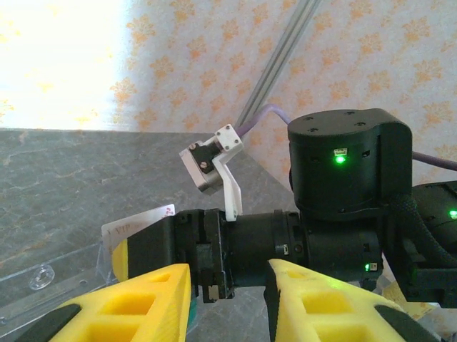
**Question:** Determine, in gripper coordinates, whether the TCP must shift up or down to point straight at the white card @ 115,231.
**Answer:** Down

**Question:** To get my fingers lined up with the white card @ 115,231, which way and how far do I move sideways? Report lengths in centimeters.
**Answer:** Left: 11.0 centimeters

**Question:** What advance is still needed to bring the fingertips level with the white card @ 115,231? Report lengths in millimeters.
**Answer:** About 148 millimeters

